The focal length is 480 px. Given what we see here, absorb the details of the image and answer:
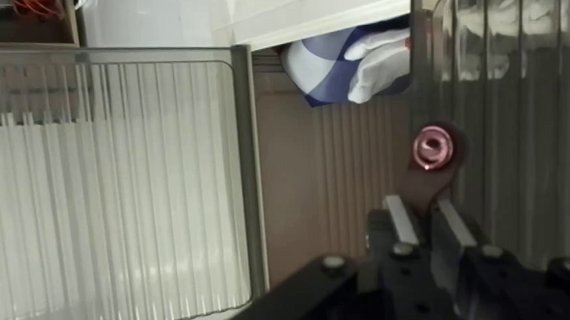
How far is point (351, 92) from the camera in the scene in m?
0.34

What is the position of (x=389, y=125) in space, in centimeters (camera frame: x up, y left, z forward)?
(3.6, -10.8, 49.0)

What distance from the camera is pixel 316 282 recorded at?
0.364 ft

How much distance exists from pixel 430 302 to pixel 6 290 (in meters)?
0.32

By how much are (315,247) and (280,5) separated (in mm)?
247

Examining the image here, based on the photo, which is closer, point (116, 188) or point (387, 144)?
point (116, 188)

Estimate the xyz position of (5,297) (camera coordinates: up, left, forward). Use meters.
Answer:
(-0.089, 0.179, 0.327)

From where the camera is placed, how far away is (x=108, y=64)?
13.23 inches

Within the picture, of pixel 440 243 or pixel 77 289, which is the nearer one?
pixel 440 243

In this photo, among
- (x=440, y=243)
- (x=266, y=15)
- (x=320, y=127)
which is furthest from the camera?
(x=320, y=127)

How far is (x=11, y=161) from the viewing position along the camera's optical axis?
324mm

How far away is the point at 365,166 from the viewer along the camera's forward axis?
1.570ft

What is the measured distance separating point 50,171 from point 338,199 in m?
0.24

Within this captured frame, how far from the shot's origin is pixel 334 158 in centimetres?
46.0

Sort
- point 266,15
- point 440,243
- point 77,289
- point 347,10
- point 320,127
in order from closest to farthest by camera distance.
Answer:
point 440,243, point 347,10, point 266,15, point 77,289, point 320,127

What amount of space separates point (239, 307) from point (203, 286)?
1.37 inches

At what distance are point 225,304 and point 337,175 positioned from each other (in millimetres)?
162

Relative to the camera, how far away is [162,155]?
35.5cm

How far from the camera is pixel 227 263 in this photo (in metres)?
0.38

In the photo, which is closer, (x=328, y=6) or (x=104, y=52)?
(x=328, y=6)

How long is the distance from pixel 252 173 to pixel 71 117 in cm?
12.8

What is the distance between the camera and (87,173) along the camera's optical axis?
13.41 inches

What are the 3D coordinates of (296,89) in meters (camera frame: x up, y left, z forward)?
(0.062, -0.011, 0.425)
